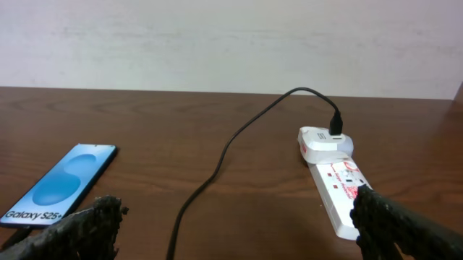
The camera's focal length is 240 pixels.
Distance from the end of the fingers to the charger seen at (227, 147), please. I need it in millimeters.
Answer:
305 millimetres.
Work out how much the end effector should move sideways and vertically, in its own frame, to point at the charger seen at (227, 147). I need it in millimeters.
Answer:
Left: 5 millimetres and down: 124 millimetres.
